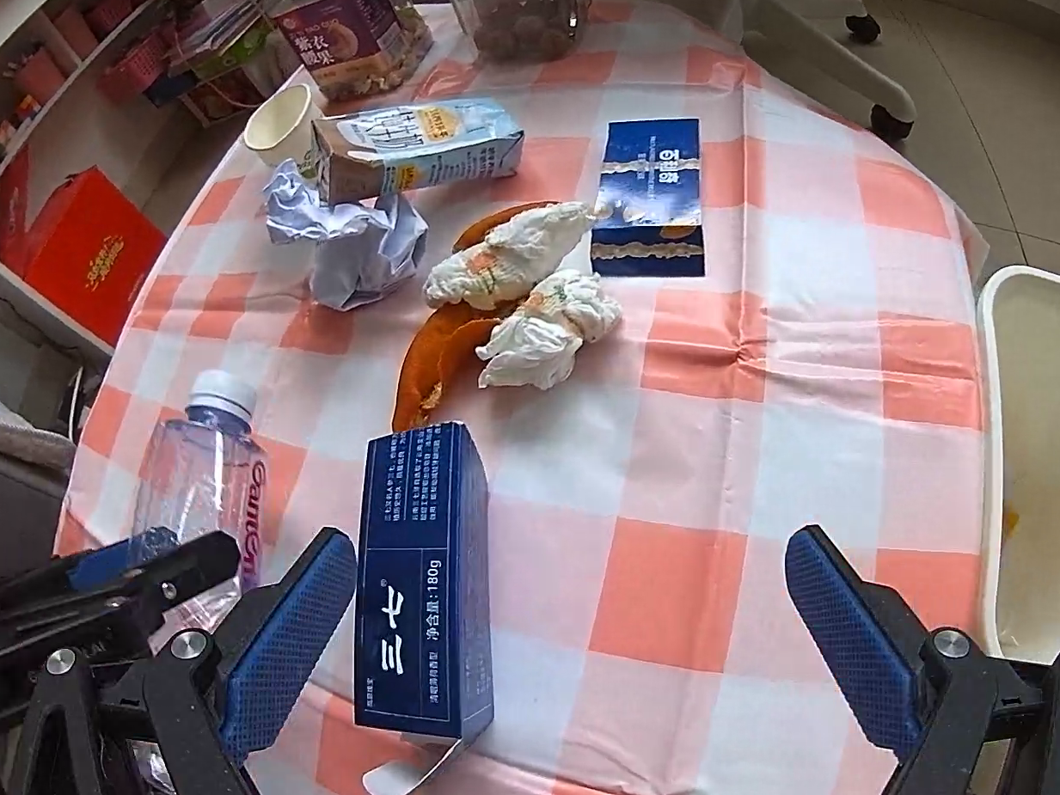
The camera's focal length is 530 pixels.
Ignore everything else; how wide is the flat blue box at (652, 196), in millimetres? Around 53 millimetres.
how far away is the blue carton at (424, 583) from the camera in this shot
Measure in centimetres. Around 16.5 centimetres.
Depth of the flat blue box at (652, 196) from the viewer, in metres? Around 0.260 metres.
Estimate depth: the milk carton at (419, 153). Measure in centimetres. Around 26.3 centimetres.
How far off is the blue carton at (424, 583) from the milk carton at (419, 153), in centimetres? Around 22.0 centimetres.
